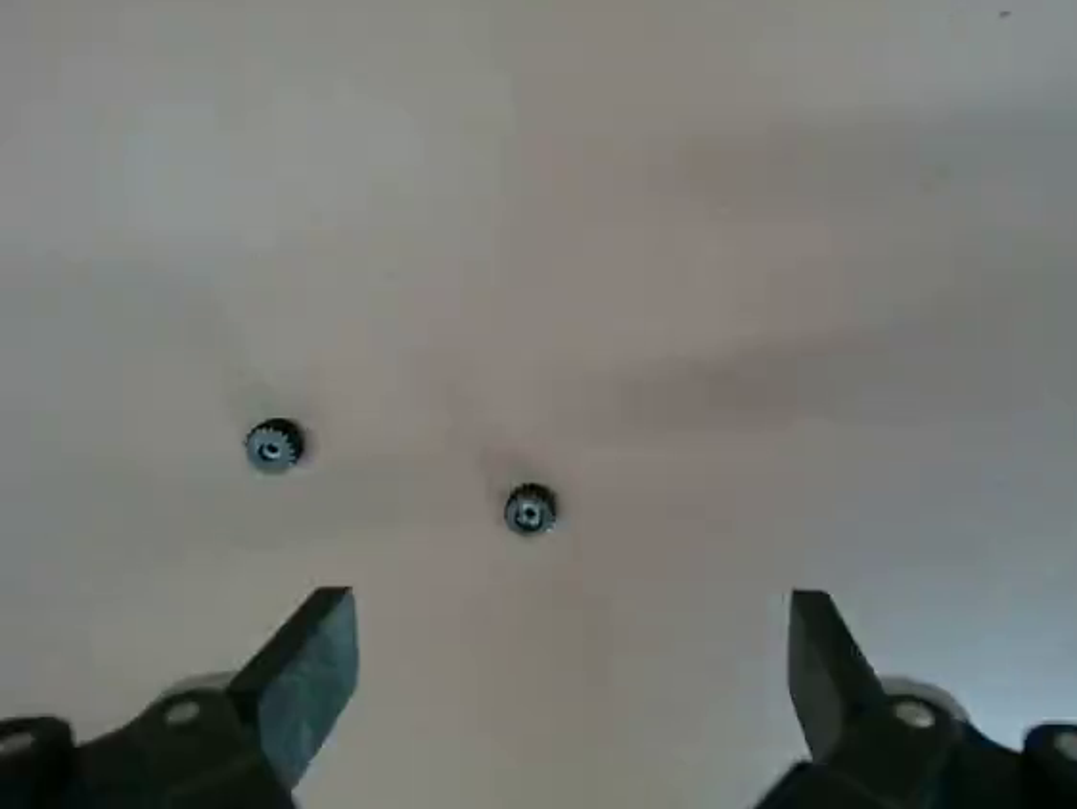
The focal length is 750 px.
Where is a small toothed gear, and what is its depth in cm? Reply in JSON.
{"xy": [278, 439], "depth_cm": 30.2}
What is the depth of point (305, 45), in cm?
27.3
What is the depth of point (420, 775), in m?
0.35
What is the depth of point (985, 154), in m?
0.29
